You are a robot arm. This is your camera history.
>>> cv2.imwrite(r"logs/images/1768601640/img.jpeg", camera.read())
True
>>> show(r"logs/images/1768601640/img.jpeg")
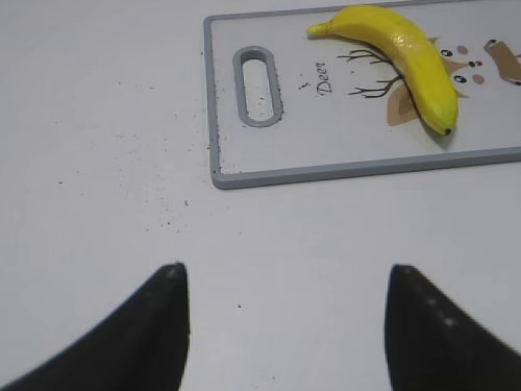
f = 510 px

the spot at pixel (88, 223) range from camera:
15.9 inches
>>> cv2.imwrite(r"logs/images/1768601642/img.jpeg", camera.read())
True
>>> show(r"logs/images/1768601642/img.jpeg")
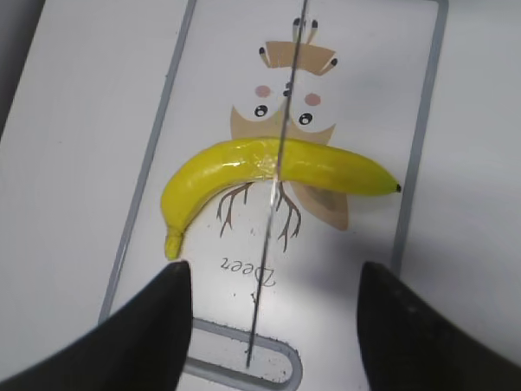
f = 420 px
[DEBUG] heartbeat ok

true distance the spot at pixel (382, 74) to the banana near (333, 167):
3.6 inches
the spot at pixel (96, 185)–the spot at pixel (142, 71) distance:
4.1 inches
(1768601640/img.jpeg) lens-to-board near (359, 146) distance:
16.8 inches
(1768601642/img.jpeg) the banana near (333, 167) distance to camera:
11.7 inches
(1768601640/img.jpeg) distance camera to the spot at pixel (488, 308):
13.6 inches
